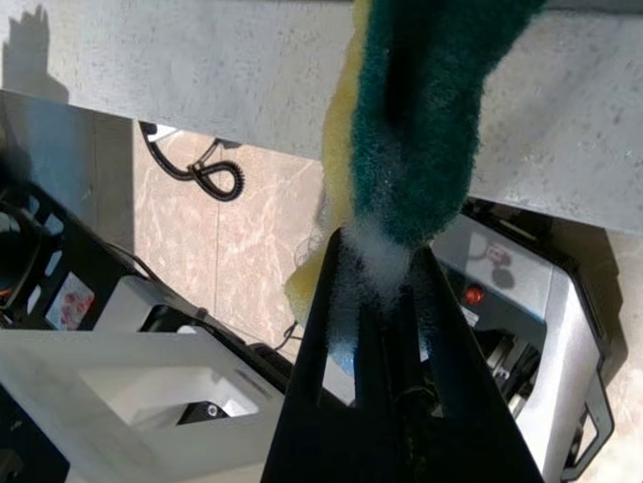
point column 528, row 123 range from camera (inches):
12.0
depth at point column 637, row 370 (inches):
43.4
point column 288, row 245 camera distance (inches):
61.5
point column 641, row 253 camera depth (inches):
41.1
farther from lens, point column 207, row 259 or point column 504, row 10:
point column 207, row 259
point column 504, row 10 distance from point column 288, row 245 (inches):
58.1
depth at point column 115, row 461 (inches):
11.3
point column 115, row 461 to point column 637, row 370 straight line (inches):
43.2
